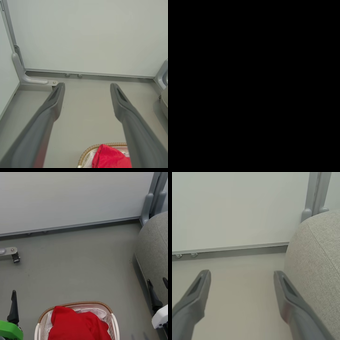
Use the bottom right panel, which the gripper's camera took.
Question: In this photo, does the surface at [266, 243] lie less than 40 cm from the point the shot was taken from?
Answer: No.

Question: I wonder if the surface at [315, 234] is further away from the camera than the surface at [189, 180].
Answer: No.

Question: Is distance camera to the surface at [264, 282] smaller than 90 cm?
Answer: Yes.

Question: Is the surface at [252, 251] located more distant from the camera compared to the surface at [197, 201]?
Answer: Yes.

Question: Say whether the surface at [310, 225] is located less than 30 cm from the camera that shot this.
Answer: No.

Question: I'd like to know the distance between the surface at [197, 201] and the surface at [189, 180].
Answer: 8.0 cm or so.

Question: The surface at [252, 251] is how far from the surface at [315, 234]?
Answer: Just about 51.0 cm.

